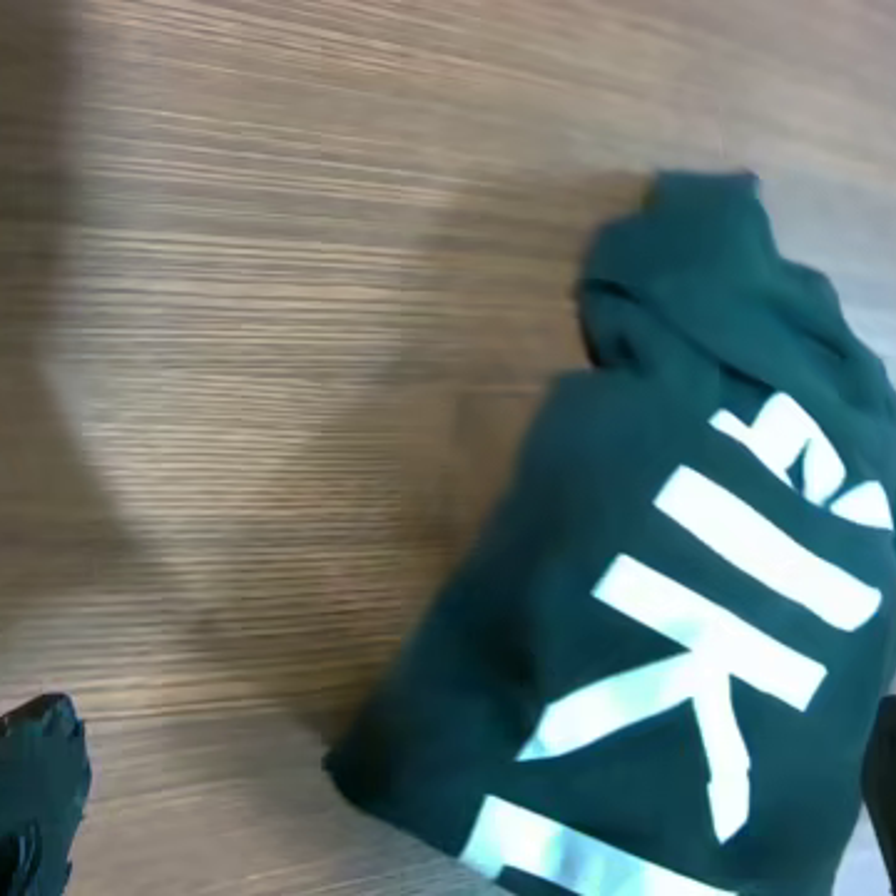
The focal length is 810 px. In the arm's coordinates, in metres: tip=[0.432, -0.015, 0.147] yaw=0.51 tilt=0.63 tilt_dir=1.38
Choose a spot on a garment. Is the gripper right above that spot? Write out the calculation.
Garment: at (606, 737)
Where the gripper would land: (247, 566)
Error right in the picture ≈ 0.083 m
Error up in the picture ≈ -0.041 m
Picture right, in the arm's axes = (cos(yaw), sin(yaw)) = (cos(0.51), sin(0.51)) = (0.873, 0.488)
Picture up, in the arm's axes = (-sin(yaw), cos(yaw)) = (-0.488, 0.873)
Move = error right · picture right + error up · picture up = 0.083 · (0.873, 0.488) + (-0.041) · (-0.488, 0.873) = (0.092, 0.005) m
Target = tip + move = (0.432, -0.015) + (0.092, 0.005) = (0.524, -0.010) m
Length of the move = √(0.092² + 0.005²) = 0.092 m
Lined up (within 0.02 m)? 0.092 ≥ 0.02, so no
